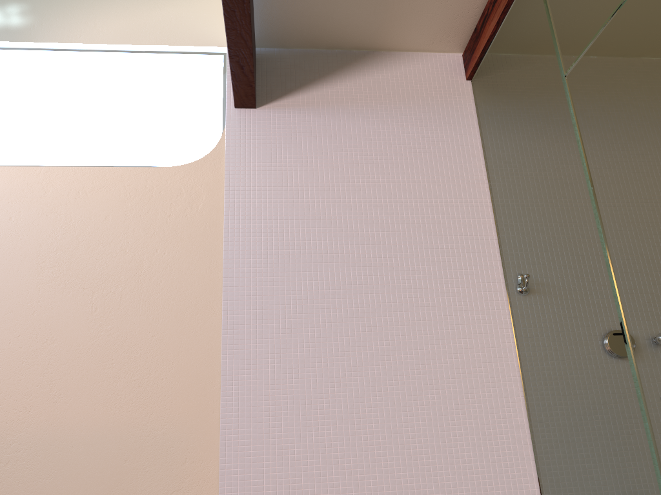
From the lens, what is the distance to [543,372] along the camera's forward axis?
6.23ft

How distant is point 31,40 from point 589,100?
7.28ft

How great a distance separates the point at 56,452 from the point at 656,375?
1.77 metres

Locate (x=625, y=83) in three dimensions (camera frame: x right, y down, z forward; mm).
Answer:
(743, -472, 1442)

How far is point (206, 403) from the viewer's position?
195cm

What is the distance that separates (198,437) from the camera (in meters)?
1.92

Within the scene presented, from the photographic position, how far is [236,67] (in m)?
2.14

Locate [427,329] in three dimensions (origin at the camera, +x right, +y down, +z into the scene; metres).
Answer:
(0.36, 0.22, 2.10)

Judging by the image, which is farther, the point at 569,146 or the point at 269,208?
the point at 269,208

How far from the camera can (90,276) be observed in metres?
2.06

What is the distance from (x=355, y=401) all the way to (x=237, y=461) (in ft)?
1.46

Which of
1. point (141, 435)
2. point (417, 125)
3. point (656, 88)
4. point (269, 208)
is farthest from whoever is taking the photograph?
point (417, 125)

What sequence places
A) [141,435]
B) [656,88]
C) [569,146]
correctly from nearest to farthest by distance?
[656,88] → [569,146] → [141,435]

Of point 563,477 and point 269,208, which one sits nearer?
point 563,477

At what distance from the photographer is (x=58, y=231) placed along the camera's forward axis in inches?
83.2

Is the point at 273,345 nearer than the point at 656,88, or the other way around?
the point at 656,88

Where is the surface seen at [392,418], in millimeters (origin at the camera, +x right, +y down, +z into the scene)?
(217, 516, 1989)

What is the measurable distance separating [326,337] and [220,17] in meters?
1.56

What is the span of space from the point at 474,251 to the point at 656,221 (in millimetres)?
931

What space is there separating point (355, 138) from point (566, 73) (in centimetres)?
89

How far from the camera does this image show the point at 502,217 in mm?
2205

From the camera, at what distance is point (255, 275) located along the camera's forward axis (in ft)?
6.94

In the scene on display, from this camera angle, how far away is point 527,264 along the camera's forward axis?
1.99 meters
